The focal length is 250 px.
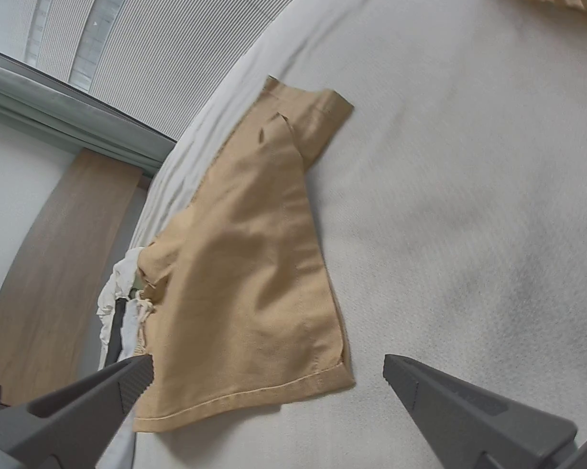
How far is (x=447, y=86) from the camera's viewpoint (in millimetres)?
140

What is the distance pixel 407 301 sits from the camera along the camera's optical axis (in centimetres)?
11.8

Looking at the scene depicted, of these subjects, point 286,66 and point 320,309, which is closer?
point 320,309

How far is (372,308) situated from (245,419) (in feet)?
0.44

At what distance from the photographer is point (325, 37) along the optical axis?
0.31m

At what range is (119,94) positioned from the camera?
1.03 meters

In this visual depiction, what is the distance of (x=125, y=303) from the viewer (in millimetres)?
503

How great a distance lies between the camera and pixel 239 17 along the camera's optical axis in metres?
0.88

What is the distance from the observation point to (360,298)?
0.14 meters

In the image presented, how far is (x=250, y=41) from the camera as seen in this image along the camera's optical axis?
97.0 cm

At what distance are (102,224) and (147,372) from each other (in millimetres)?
1249

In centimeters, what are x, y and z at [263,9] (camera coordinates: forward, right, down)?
(86.1, -10.7, -100.5)

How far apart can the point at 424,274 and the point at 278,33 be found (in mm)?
725

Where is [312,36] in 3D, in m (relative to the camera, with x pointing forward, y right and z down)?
(0.349, 0.040, -0.332)

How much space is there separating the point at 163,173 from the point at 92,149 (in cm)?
51.1

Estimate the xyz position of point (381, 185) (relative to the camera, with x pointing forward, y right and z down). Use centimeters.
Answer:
(15.6, 5.7, -3.2)

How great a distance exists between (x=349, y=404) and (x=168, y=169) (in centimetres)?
114.4

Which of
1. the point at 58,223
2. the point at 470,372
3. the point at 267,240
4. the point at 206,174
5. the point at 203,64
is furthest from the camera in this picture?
the point at 203,64

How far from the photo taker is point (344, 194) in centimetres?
17.8

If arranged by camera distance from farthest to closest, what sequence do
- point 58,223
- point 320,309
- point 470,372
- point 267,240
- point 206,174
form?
point 58,223 > point 206,174 > point 267,240 > point 320,309 > point 470,372

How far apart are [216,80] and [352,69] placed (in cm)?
115.4

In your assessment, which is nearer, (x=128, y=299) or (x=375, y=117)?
(x=375, y=117)

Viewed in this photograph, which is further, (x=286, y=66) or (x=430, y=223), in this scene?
(x=286, y=66)
